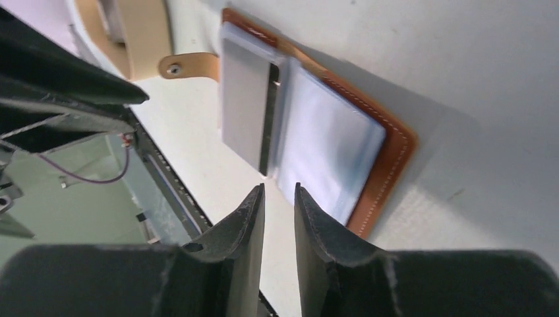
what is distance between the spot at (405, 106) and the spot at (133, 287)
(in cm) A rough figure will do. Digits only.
12
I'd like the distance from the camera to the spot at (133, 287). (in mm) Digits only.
30
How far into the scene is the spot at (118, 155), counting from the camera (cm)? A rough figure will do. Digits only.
91
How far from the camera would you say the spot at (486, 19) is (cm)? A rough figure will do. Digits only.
9
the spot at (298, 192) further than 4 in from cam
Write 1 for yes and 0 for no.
1
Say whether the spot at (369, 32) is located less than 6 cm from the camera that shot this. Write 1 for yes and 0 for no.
0
